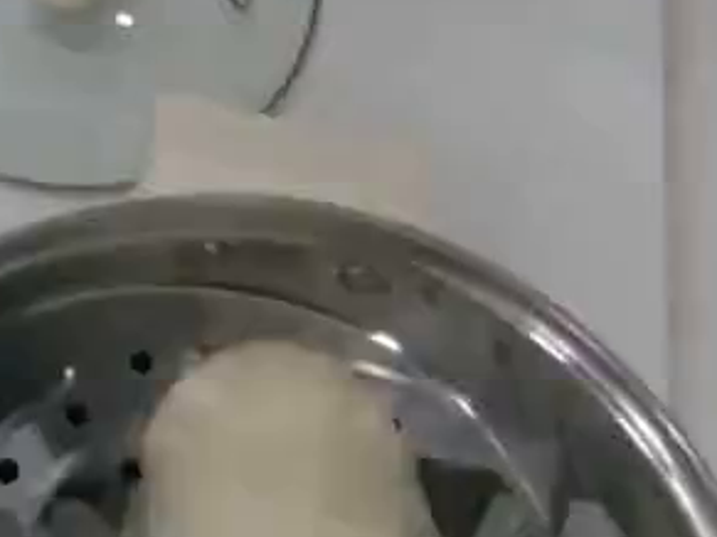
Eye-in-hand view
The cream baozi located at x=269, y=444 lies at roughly 19.0 centimeters from the camera.
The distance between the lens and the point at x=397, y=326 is 22.6 centimeters.
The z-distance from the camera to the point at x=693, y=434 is 50.1 centimeters.
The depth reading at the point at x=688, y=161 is 54.8 centimeters.
